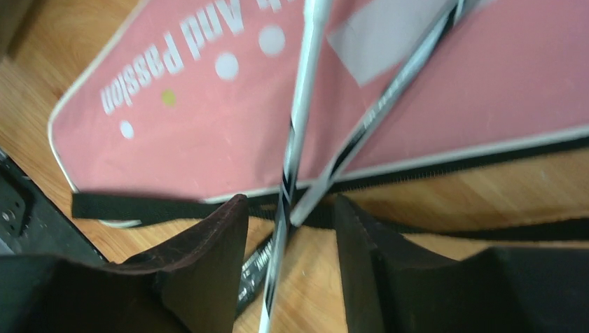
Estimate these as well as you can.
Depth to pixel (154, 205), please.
About 18.9 centimeters.
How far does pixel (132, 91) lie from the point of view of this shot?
About 16.1 centimeters.
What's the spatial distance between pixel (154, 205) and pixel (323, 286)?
About 12.1 centimeters.
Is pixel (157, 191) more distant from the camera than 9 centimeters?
Yes.
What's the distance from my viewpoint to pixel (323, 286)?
About 19.6 centimeters.
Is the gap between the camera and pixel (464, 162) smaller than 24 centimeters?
Yes.
